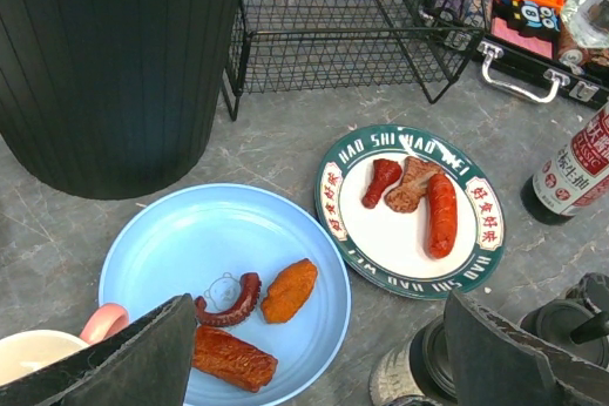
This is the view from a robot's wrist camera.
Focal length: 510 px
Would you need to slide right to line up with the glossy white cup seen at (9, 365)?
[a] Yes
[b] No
b
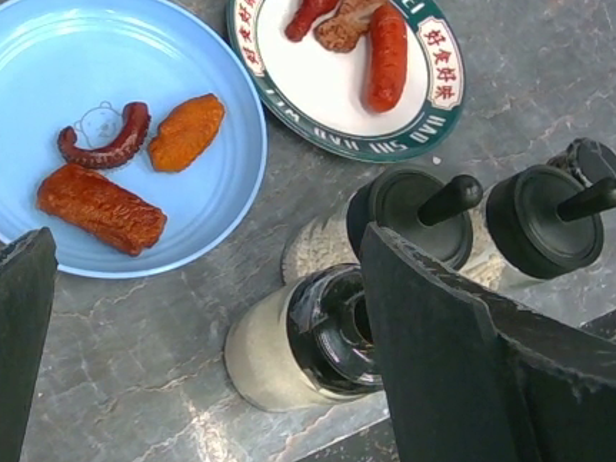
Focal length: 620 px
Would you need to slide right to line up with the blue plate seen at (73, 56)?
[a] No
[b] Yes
a
